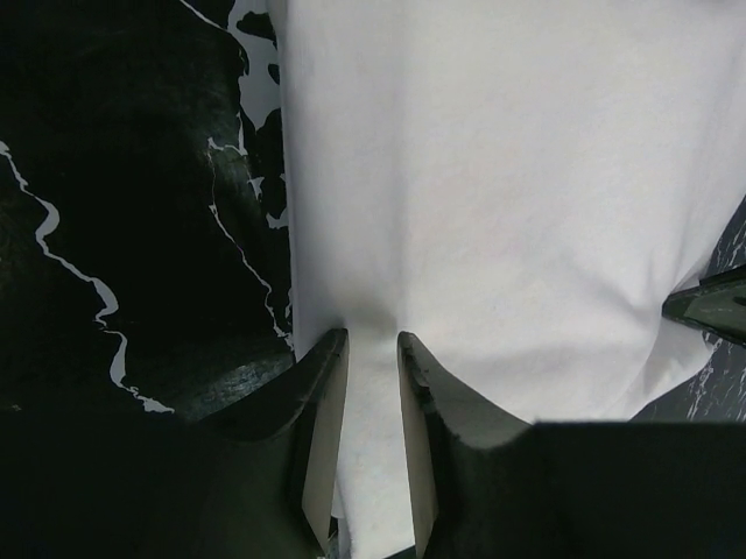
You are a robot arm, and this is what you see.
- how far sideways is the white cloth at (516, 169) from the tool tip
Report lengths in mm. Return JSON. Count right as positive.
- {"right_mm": 55}
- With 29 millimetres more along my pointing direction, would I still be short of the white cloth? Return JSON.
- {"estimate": true}
